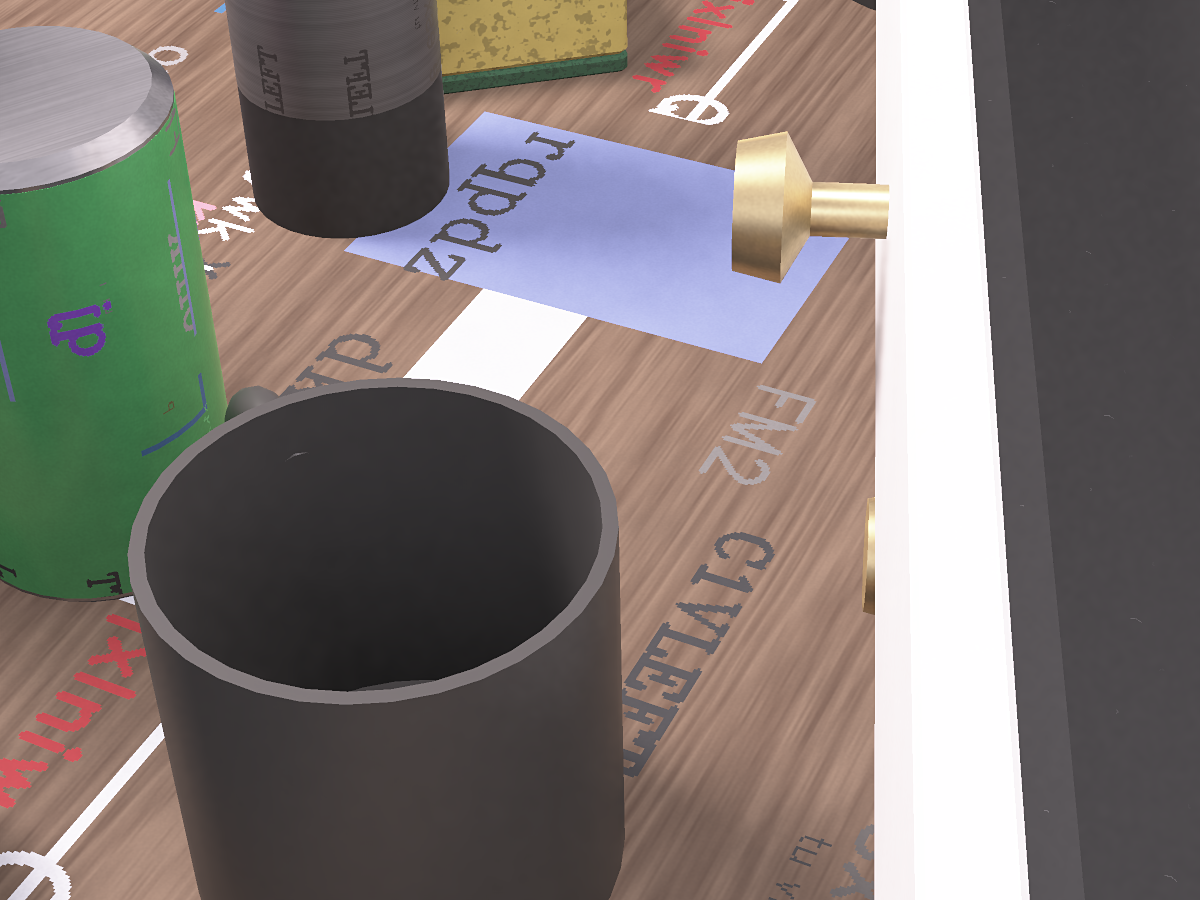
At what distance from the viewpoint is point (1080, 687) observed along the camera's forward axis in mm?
342

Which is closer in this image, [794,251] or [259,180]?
[794,251]

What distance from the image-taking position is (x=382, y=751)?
0.364 meters

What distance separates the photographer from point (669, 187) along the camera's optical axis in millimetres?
641

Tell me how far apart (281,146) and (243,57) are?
27mm

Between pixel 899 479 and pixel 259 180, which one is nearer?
pixel 899 479

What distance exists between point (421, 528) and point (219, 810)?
8.3 cm

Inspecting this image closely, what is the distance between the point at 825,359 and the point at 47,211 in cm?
22.5

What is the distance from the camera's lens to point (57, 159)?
0.430 metres

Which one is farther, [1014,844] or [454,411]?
[454,411]

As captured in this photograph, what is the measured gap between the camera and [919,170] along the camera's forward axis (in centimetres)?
33.2

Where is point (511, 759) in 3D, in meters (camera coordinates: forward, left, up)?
(0.377, 0.016, -0.055)

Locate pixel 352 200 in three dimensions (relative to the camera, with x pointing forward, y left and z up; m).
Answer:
(0.615, 0.072, 0.073)

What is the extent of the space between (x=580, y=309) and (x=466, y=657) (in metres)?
0.151

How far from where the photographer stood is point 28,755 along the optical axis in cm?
46.7

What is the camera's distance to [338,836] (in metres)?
0.379

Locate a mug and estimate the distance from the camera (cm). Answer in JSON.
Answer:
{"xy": [386, 595], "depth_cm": 46.0}

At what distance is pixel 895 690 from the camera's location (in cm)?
28.2
